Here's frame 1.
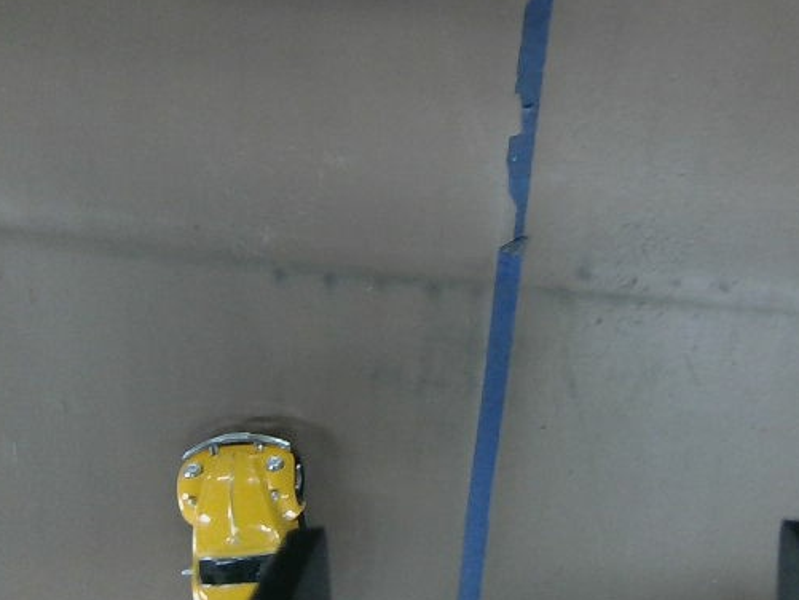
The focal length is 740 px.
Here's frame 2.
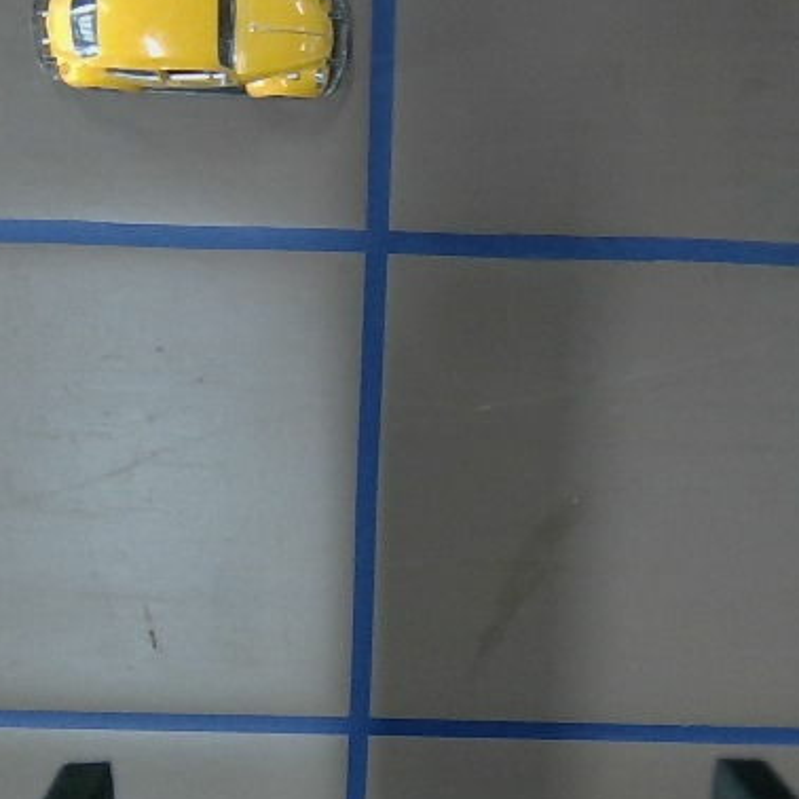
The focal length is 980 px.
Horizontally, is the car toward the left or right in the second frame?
Left
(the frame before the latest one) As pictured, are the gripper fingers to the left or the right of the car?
Right
